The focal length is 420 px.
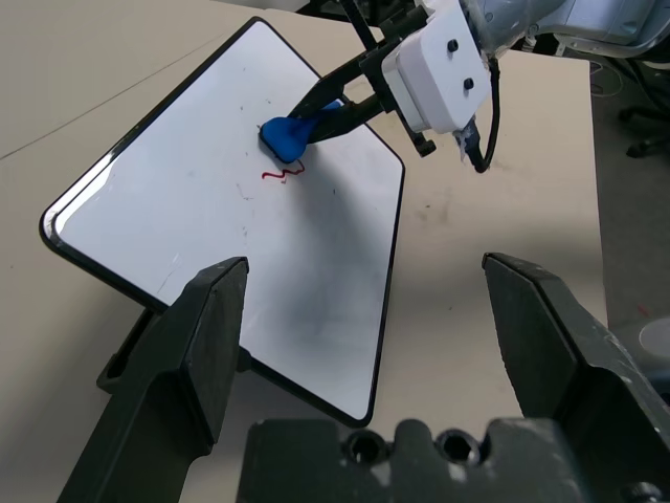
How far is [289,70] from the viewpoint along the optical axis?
353 millimetres

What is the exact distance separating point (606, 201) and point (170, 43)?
149.7cm

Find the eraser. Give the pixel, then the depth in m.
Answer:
[285,135], 0.290 m

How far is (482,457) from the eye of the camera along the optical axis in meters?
0.060

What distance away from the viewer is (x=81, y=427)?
228mm

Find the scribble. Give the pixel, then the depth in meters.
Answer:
(282,174), 0.288 meters

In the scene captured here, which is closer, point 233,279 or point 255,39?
point 233,279

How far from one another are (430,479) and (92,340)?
0.905 ft

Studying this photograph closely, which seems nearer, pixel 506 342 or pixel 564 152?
pixel 506 342

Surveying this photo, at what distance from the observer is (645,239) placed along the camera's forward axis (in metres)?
1.358

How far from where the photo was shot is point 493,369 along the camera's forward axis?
277 mm

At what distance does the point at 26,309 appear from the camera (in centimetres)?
28.2

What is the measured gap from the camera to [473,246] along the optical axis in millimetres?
360

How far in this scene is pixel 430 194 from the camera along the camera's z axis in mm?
407

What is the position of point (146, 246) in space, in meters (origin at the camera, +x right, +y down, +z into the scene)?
(-0.090, -0.004, 0.195)

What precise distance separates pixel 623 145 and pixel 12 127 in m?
2.045

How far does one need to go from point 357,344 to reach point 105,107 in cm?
42.9

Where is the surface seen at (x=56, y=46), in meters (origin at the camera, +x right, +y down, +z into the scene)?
(-0.409, -0.304, 0.601)

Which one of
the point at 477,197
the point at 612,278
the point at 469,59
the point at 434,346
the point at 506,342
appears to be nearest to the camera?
the point at 506,342
